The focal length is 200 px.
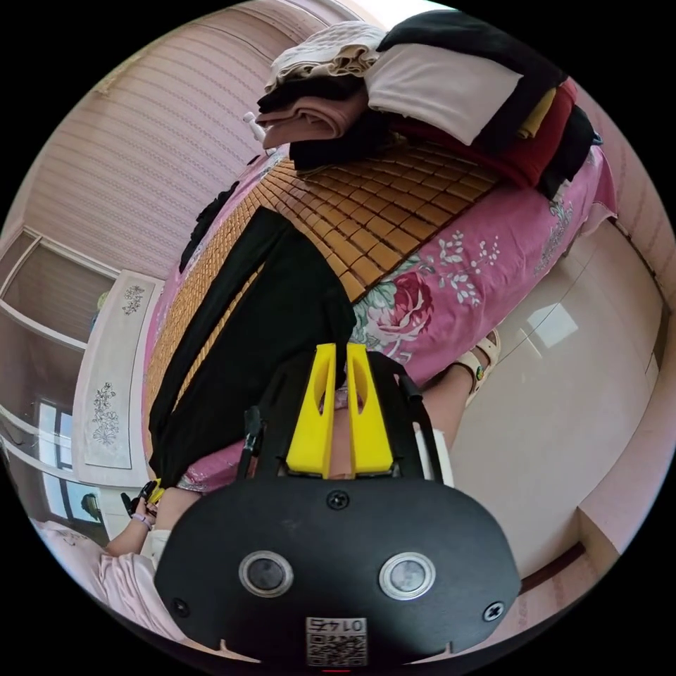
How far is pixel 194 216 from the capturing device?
140.7 centimetres

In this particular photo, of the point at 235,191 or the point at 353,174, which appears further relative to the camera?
the point at 235,191

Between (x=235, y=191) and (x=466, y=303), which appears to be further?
(x=235, y=191)

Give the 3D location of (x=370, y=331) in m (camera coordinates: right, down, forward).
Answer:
(0.034, -0.015, 0.208)

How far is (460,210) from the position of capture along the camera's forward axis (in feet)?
0.542

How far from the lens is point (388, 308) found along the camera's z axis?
0.200 metres

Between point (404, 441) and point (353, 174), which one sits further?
point (353, 174)

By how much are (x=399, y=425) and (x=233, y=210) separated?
3.470ft

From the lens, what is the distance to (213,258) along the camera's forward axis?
61.1 centimetres

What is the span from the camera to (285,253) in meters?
0.291

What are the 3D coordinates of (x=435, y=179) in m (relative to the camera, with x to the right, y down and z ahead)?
(0.130, -0.222, 0.191)

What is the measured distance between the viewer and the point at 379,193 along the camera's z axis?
9.36 inches

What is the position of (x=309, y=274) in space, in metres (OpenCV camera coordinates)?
(-0.040, -0.098, 0.260)

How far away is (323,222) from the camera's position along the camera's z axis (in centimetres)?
28.2

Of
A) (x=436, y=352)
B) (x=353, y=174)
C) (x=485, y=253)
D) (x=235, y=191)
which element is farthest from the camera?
(x=235, y=191)

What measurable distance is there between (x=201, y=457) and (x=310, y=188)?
0.650 m

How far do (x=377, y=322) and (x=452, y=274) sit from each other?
0.096m

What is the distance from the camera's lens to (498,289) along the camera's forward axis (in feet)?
0.582

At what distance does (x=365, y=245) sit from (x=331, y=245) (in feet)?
0.188

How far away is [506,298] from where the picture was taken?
0.646 ft

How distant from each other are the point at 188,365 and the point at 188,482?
0.383m

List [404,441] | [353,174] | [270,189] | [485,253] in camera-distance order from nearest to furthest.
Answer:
[404,441] < [485,253] < [353,174] < [270,189]

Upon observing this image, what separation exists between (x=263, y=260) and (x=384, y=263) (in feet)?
0.839
